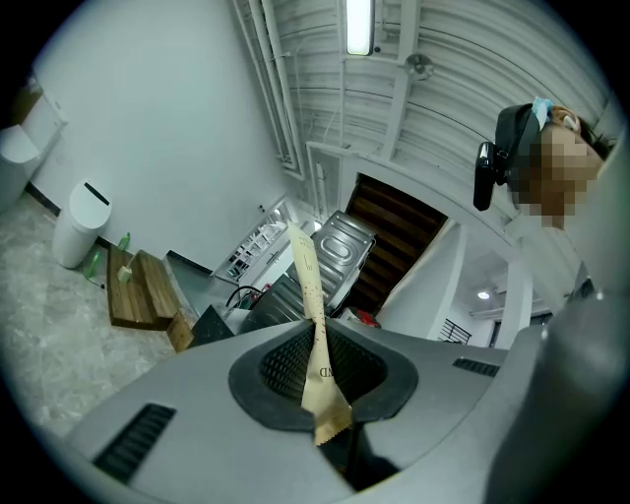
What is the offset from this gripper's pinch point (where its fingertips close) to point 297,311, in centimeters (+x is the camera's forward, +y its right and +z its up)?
(107.1, -16.4, -47.8)

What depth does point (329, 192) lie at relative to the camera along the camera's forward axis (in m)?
2.684

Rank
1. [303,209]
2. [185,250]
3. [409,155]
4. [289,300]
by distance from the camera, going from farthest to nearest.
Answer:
[303,209] → [185,250] → [409,155] → [289,300]

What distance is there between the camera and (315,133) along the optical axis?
190.7 centimetres

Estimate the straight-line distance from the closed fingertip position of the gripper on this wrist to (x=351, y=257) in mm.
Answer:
1265

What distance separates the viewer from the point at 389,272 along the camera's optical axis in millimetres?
2356

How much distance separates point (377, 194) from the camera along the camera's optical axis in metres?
1.912

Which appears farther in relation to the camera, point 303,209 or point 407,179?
point 303,209

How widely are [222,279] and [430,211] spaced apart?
3800 millimetres

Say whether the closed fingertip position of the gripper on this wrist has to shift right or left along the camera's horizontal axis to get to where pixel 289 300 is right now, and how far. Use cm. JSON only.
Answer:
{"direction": "left", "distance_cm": 23.5}

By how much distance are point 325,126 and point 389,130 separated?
969mm

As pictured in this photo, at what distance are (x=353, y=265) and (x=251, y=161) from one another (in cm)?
204.4

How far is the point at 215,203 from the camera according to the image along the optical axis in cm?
182.6

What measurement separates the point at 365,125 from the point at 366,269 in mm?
2225

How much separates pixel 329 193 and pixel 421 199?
1.630m

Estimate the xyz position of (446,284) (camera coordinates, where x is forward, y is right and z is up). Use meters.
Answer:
(1.110, 1.218, -0.346)

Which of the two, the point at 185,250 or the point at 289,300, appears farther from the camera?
the point at 185,250

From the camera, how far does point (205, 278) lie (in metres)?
2.114

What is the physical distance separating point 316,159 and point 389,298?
280.6cm

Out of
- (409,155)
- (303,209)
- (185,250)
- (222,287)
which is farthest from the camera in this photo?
(303,209)

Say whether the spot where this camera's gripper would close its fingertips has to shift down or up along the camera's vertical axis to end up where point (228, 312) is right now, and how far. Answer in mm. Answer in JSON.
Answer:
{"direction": "down", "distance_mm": 230}

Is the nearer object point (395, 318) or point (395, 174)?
point (395, 174)

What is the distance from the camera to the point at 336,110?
56.43 inches

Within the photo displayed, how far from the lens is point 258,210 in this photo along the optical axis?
2.598 meters

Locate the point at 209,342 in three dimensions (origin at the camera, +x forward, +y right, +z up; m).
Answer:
(0.434, -0.405, -0.356)

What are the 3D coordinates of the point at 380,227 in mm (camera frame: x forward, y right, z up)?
(2173, 987, 313)

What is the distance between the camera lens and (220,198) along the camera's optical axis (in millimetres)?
1863
